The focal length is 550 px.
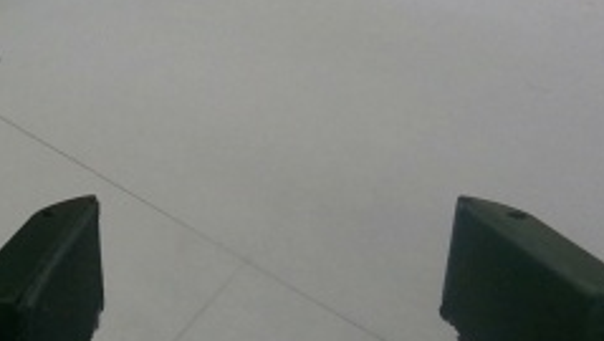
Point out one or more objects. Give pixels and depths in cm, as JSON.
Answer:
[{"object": "white table sheet", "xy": [319, 54], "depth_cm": 26.3}]

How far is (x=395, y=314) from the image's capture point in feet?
0.557

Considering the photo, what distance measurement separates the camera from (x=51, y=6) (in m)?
0.295

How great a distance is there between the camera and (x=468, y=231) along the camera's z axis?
9.7cm

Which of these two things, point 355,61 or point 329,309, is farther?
point 355,61

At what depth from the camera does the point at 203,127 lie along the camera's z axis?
0.744 feet

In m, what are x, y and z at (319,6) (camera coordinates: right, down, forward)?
(0.008, -0.084, 0.292)

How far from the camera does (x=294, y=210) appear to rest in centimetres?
19.7

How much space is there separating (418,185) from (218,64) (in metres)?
0.110

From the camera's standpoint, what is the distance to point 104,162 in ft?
0.696

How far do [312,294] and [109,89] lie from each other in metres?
0.138

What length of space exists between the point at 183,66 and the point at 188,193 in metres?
0.080

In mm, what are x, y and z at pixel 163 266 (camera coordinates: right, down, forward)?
(-47, 32, 179)

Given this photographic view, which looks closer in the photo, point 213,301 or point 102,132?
point 213,301

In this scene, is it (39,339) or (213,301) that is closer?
(39,339)

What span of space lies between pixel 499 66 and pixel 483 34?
26mm

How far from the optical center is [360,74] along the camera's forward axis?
252 mm

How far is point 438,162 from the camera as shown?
21.5cm
